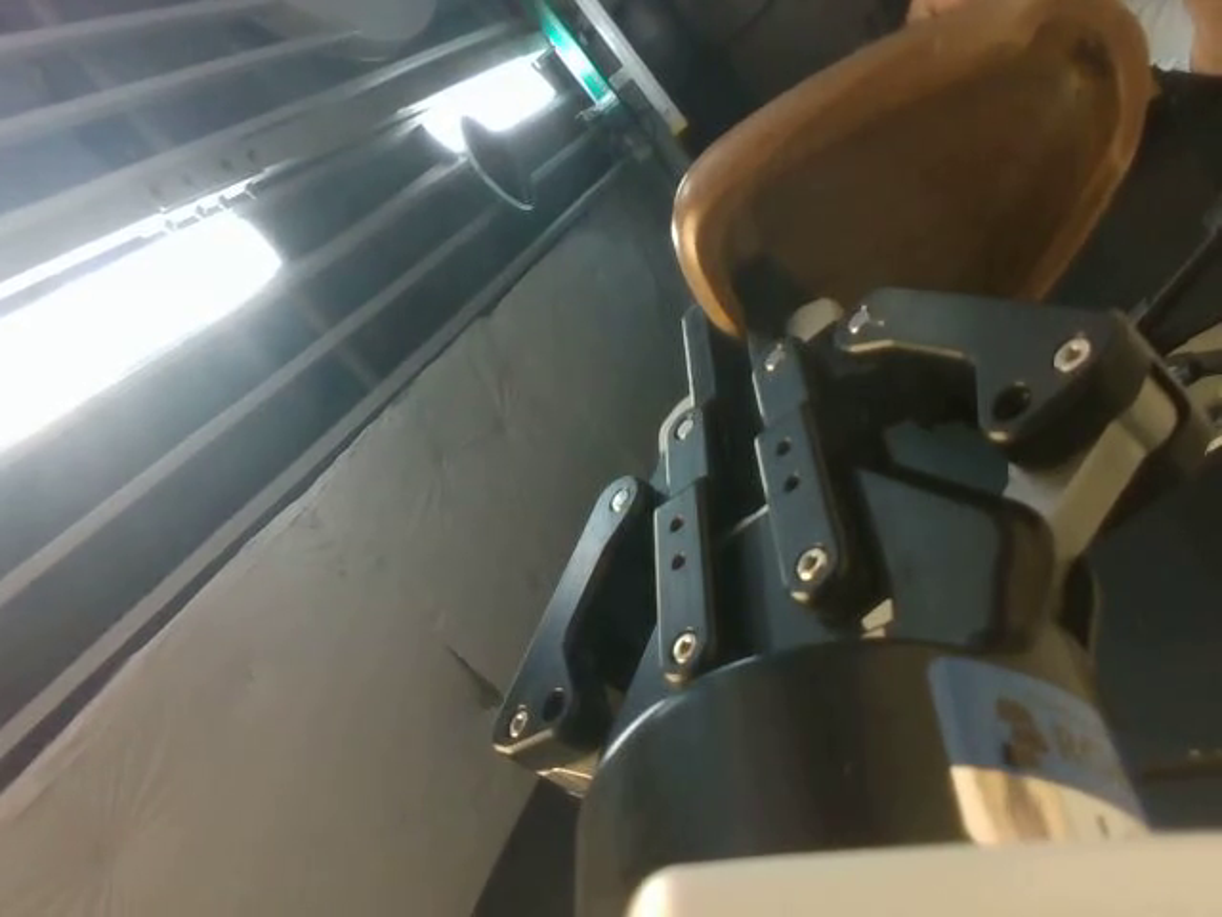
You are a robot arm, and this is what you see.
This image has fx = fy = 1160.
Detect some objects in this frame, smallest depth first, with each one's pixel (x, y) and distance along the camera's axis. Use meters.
- fluorescent ceiling light: [62, 348], 1.975 m
- fluorescent ceiling light: [505, 96], 3.803 m

